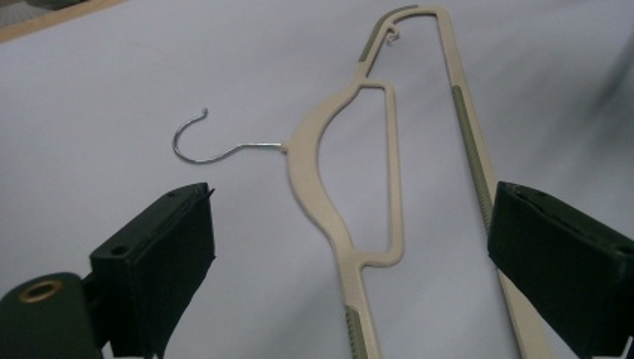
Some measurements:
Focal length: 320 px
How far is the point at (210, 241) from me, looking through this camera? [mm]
I'd say 90 mm.
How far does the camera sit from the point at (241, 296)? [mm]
About 153 mm.
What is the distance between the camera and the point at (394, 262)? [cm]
16.0 cm.
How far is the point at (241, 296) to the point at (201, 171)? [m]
Straight line: 0.086 m.
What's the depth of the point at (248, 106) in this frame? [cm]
Looks like 24.1 cm.
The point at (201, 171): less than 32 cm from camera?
Yes
